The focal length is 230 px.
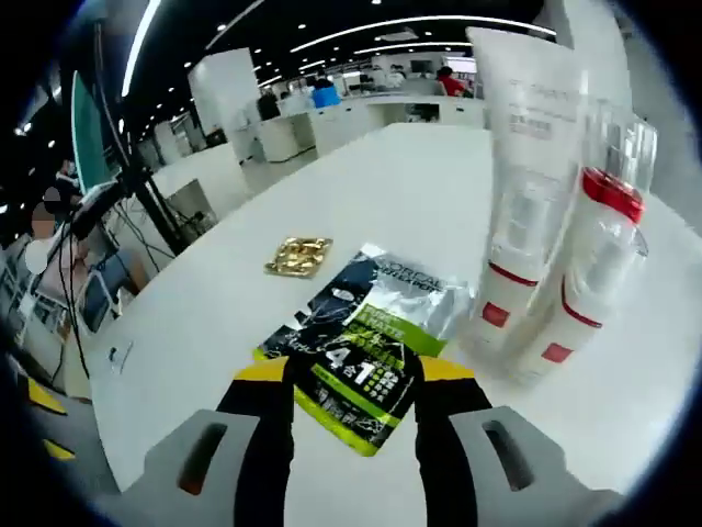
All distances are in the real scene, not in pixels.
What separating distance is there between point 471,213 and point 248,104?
4.05 m

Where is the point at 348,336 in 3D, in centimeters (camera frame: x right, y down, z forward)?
(-0.4, 5.7, 16.5)

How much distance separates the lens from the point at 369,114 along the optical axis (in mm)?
2124

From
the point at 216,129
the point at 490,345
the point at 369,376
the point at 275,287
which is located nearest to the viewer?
the point at 490,345

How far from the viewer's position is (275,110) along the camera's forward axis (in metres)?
2.79

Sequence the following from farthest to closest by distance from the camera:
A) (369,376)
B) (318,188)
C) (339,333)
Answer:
(318,188) > (339,333) > (369,376)

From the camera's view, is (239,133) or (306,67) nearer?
(239,133)

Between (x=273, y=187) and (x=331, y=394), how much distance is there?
0.42 meters

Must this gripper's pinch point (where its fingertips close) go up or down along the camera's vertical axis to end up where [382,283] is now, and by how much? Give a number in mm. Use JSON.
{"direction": "up", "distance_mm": 34}

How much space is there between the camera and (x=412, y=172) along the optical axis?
15.22 inches

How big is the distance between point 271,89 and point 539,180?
5796 mm

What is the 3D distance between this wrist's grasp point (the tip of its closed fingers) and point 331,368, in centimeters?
3.7

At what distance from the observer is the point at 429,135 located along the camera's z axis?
1.972 feet

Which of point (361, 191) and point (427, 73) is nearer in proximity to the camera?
point (361, 191)

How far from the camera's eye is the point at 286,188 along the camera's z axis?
422 millimetres

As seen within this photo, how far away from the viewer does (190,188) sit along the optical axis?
4.742 ft

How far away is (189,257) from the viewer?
0.988 ft

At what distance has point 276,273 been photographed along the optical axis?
241 mm

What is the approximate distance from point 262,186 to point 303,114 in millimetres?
1399

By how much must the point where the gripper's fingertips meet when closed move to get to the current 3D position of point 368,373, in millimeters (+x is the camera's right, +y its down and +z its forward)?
(-2, 20, 12)

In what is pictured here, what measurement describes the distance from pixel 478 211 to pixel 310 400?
286 millimetres

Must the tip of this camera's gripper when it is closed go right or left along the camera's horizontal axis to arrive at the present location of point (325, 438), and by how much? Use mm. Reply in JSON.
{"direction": "left", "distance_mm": 29}

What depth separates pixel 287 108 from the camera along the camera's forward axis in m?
2.63

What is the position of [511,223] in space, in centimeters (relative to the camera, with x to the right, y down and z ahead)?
(6.9, -1.6, 8.4)

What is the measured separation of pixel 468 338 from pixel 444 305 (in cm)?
3.4

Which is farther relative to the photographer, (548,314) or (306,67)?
(306,67)

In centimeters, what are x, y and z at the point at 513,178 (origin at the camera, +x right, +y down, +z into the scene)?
(7.1, -3.6, 8.0)
